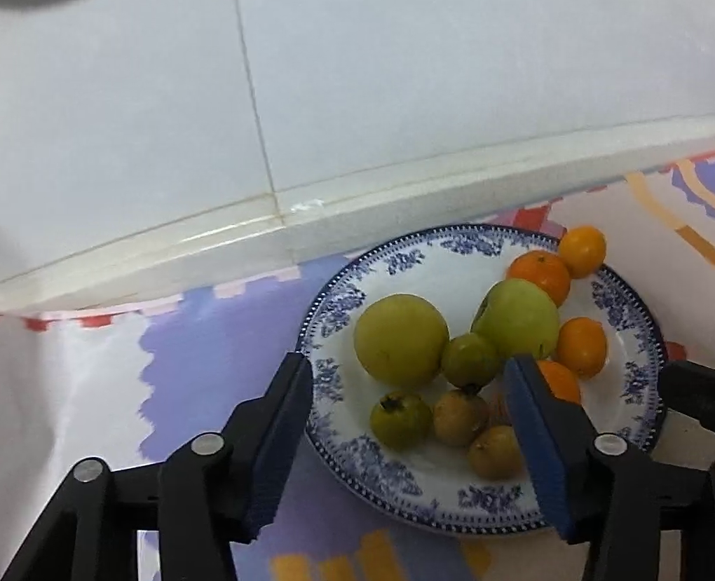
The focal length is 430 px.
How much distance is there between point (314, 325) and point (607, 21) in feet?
1.05

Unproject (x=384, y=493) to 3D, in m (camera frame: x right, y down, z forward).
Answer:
(0.010, 0.092, 0.180)

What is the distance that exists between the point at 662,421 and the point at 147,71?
341mm

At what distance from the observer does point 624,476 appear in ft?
0.21

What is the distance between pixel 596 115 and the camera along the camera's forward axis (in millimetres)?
309

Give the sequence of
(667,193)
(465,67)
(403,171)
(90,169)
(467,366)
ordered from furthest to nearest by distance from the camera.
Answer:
1. (667,193)
2. (403,171)
3. (465,67)
4. (90,169)
5. (467,366)

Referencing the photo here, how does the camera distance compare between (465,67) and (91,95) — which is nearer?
(91,95)

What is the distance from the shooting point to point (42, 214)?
238 millimetres

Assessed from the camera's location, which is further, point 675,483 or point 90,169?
point 90,169

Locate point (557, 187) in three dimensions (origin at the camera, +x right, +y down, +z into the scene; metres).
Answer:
(0.168, -0.086, 0.329)

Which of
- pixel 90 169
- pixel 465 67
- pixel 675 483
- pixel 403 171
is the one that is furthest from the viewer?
pixel 403 171

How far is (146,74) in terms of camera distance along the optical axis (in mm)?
206

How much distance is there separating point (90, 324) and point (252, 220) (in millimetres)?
142

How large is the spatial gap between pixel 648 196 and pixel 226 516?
0.41m

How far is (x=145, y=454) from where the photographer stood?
21.7cm

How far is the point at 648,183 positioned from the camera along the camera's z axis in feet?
1.11

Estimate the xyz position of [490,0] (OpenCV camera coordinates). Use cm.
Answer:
(8.3, -18.9, 22.5)

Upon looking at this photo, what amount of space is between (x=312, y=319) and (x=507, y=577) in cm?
18.1

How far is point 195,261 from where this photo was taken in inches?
11.15

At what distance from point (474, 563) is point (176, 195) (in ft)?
0.89

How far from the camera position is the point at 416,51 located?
0.24 m

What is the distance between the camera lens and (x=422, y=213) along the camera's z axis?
309 millimetres
